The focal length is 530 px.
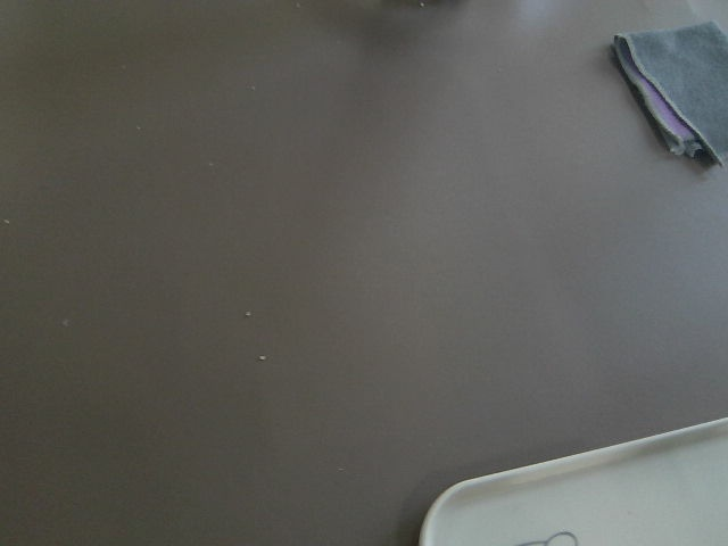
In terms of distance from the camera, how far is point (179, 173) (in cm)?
32.6

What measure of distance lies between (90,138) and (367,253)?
18.4cm

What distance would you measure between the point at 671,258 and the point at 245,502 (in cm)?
32.2

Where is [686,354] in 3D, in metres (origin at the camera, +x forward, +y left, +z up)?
(0.342, -0.209, -0.051)

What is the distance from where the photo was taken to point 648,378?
33.0cm

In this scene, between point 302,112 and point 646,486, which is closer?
point 646,486

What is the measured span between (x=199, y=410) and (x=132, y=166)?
0.155 meters

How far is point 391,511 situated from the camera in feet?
0.885

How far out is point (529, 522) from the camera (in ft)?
0.916

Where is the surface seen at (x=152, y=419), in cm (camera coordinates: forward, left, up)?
(26.6, 10.7, -7.2)

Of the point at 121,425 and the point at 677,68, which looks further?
the point at 677,68

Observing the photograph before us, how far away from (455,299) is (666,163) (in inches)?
8.72

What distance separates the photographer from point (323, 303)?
30.9 cm

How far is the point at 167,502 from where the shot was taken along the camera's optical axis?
0.253 m

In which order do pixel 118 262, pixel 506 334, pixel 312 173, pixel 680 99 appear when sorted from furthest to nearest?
pixel 680 99 > pixel 312 173 > pixel 506 334 > pixel 118 262

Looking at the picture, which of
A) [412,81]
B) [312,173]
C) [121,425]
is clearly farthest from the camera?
[412,81]

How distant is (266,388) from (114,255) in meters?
0.114

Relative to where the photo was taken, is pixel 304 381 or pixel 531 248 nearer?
pixel 304 381

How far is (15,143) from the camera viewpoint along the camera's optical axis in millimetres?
313

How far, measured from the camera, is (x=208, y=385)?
27.8 cm

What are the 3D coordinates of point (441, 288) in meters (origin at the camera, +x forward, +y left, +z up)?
(0.328, -0.048, -0.008)

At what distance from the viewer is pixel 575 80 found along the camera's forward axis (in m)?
0.429

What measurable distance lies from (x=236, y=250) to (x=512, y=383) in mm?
180
